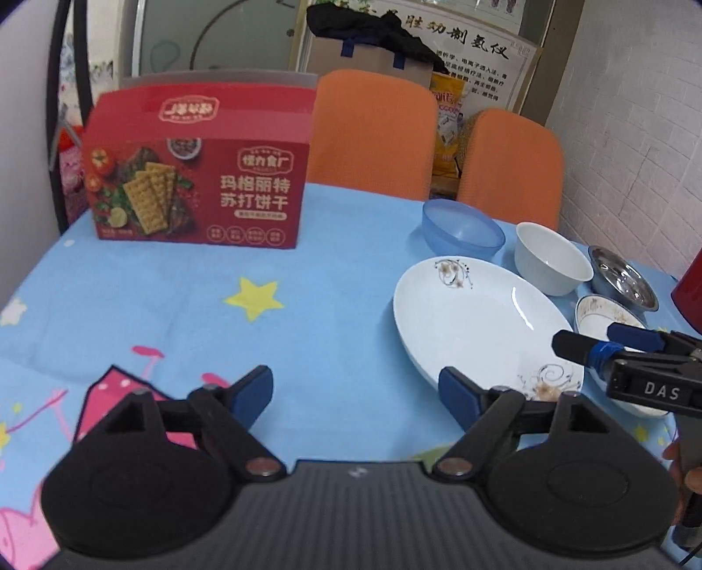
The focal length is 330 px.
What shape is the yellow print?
It is a five-pointed star.
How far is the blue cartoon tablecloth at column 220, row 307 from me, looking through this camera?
24.3 centimetres.
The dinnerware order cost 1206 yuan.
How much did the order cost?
1206 yuan
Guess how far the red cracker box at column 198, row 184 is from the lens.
25.4 centimetres.
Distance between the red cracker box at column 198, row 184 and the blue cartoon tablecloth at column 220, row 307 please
11.3 centimetres.
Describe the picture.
A black gripper faces a table with a blue patterned cloth, a red cracker box, plates and bowls, with orange chairs behind it.
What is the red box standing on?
Table
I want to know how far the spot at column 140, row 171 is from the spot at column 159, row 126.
4.6 centimetres.
